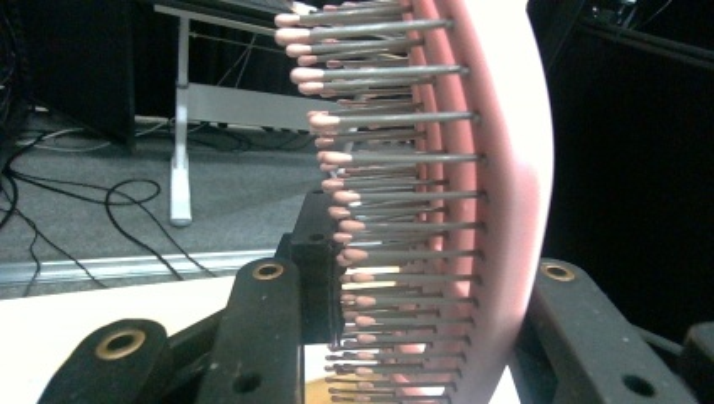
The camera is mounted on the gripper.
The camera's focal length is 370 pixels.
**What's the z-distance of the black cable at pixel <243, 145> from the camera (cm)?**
About 190.3cm

